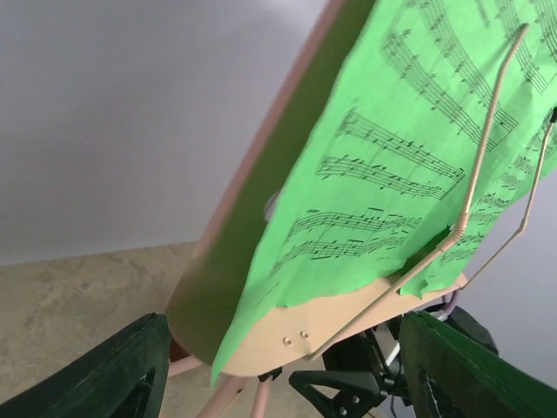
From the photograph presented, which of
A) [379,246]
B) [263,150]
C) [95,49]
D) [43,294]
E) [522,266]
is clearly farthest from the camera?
[522,266]

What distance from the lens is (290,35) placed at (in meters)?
0.671

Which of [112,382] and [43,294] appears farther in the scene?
[43,294]

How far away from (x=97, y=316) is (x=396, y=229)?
0.575m

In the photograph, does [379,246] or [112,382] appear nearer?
[112,382]

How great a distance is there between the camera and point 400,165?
0.560 ft

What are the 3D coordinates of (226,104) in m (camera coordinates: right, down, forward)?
(-0.106, -0.211, 0.682)

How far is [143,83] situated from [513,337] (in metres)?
0.842

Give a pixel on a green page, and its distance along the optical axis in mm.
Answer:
(391, 173), 170 mm

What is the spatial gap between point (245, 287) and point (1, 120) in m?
0.499

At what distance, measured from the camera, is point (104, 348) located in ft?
0.230

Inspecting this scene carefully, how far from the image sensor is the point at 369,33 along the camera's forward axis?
10.0cm

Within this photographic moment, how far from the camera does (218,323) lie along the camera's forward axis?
0.453 feet

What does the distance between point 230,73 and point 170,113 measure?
5.35 inches

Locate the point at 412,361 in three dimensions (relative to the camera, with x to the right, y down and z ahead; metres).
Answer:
(0.034, 0.039, 0.086)

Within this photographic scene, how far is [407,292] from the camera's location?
0.918ft

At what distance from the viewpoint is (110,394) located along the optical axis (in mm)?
64

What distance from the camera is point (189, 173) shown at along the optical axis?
2.443 feet
